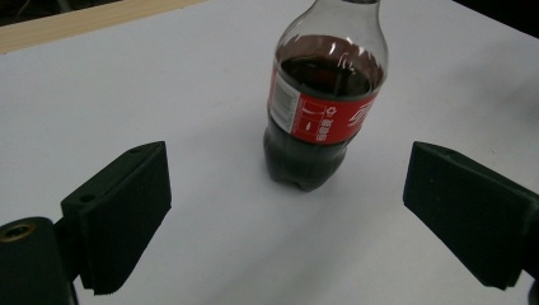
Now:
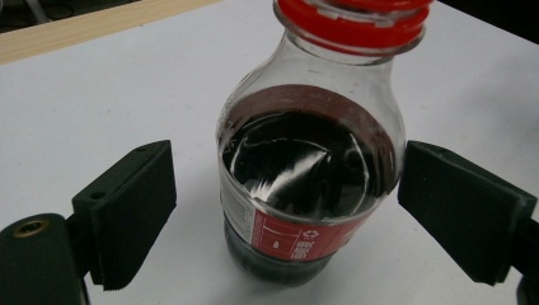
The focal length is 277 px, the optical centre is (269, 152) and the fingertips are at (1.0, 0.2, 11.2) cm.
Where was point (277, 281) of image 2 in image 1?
[302, 175]
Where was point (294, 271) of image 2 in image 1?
[317, 158]
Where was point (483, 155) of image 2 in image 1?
[463, 115]
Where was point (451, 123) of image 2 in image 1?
[439, 91]
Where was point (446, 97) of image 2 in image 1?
[437, 71]
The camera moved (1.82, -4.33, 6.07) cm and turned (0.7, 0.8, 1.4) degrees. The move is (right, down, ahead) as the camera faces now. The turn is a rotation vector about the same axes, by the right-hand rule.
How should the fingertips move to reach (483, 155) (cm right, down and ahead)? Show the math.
Match in image 1: (463, 115)
Lens distortion: small
Corrected for the turn = (463, 115) rotated by (-0.7, -0.8, -1.4) degrees = (456, 114)
Parallax in y = 114 − 155 = -41 px
Pixels from centre = 114 − 152 = -38 px
Depth = (focal length × move down − pixels from centre × move ahead) ÷ parallax = (277 × (-4.33) − (-38) × 6.07) ÷ (-41) = (-1199.41 − (-230.66)) ÷ (-41) = -968.75 ÷ (-41) = 23.6 cm
Right of the camera ≈ 18.5 cm
Down from the camera ≈ 0.2 cm
Offset = (right, down, depth) − fingertips = (18.5, 0.2, 23.6) − (1.0, 0.2, 11.2) = (17.5, 0.0, 12.4) cm
Between the fingers? no
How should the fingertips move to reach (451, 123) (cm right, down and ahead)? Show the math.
Match in image 1: (439, 91)
Lens distortion: small
Corrected for the turn = (439, 91) rotated by (-0.7, -0.8, -1.4) degrees = (432, 91)
Parallax in y = 91 − 123 = -32 px
Pixels from centre = 91 − 152 = -61 px
Depth = (focal length × move down − pixels from centre × move ahead) ÷ parallax = (277 × (-4.33) − (-61) × 6.07) ÷ (-32) = (-1199.41 − (-370.27)) ÷ (-32) = -829.14 ÷ (-32) = 25.9 cm
Right of the camera ≈ 17.2 cm
Down from the camera ≈ -2.7 cm
Offset = (right, down, depth) − fingertips = (17.2, -2.7, 25.9) − (1.0, 0.2, 11.2) = (16.2, -2.9, 14.7) cm
Between the fingers? no
